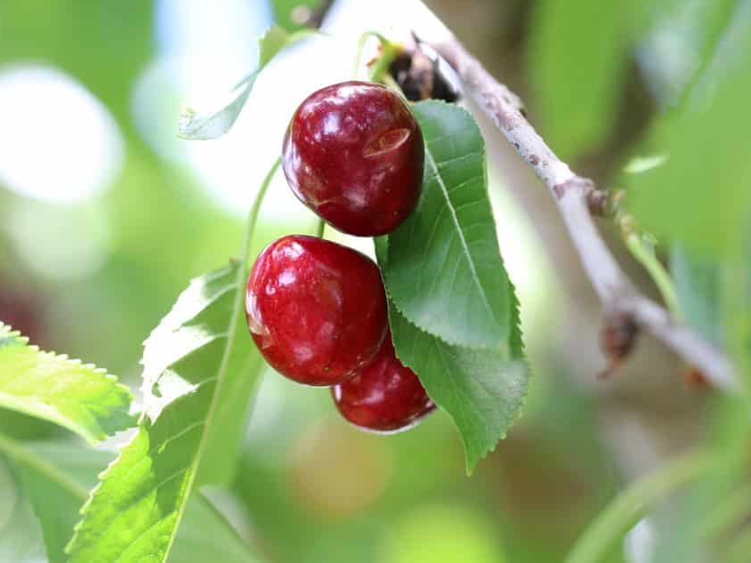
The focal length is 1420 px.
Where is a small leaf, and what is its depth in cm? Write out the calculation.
Pixel: (451, 239)
Opposite edges: (442, 102), (456, 344)
Size in the image = √((456 − 442)² + (344 − 102)²) = 242 px
Actual size ≈ 3.6 cm
Distance = focal length × actual size / size in the image = 1420 × 3.6 / 242 = 21.1 cm
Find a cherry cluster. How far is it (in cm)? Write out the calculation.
Pixel: (335, 278)
Opposite edges: (338, 409), (351, 81)
Size in the image = √((351 − 338)² + (409 − 81)²) = 328 px
Actual size ≈ 5.2 cm
Distance = focal length × actual size / size in the image = 1420 × 5.2 / 328 = 22.5 cm
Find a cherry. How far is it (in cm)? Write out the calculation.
Pixel: (355, 157)
Opposite edges: (328, 86), (385, 232)
Size in the image = √((385 − 328)² + (232 − 86)²) = 157 px
Actual size ≈ 2.4 cm
Distance = focal length × actual size / size in the image = 1420 × 2.4 / 157 = 21.7 cm
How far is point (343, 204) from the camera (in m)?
0.222
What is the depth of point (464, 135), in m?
0.217
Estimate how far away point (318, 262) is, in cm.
22.7
